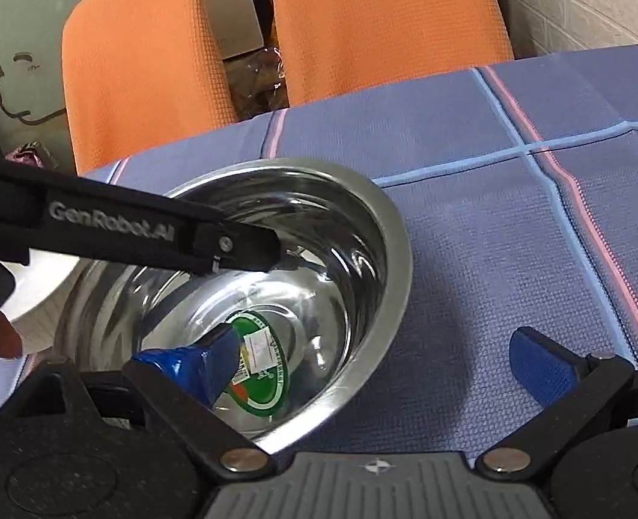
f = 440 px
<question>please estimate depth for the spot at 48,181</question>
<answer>9.5 centimetres</answer>
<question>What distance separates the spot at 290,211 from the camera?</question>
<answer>19.0 centimetres</answer>
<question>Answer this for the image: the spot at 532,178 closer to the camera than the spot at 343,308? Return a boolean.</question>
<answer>False</answer>
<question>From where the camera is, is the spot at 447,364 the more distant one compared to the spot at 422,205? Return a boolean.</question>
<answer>False</answer>
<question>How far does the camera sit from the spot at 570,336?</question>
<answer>14.6 centimetres</answer>
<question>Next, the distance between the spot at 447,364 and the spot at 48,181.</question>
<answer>14.1 centimetres</answer>
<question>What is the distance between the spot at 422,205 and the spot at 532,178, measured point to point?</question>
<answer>5.9 centimetres</answer>
